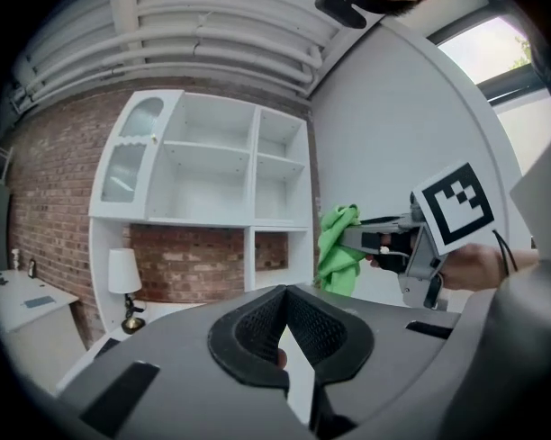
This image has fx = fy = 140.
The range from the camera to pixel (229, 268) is 76.9 centimeters.
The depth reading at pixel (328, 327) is 6.0 centimeters.
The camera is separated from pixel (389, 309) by 5.4 centimeters.
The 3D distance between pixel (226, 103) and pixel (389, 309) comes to 90.4 centimeters.
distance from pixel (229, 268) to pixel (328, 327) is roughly 80.5 centimeters
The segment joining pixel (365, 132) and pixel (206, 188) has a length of 102.4 centimeters.
